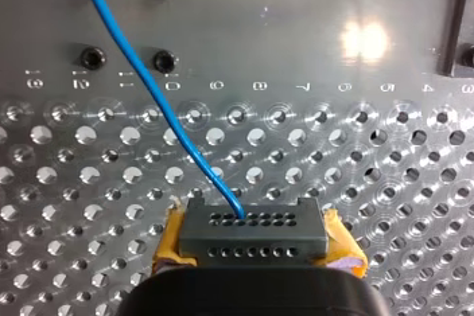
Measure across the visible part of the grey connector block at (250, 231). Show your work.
Actual size ≈ 4.0 cm
Edge pixels: (179, 231), (323, 231)
Size in pixels = 323 - 179 = 144 px
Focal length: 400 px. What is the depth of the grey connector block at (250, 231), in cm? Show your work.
Depth = focal length × actual size / size in pixels = 400 × 4.0 / 144 = 11.1 cm
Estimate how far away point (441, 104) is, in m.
0.197
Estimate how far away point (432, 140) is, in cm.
20.3
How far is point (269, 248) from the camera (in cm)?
11.0
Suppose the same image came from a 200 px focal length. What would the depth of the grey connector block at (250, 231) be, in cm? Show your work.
Depth = focal length × actual size / size in pixels = 200 × 4.0 / 144 = 5.6 cm
